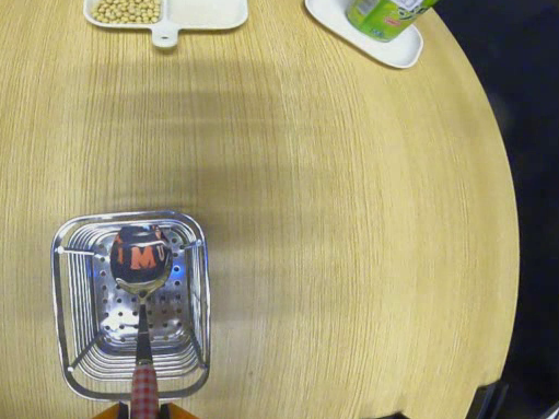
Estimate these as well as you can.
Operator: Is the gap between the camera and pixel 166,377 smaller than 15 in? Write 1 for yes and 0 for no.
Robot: 1
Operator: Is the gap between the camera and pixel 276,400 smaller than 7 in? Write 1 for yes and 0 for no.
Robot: 0
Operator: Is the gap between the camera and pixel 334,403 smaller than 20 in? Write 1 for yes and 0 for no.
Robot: 1
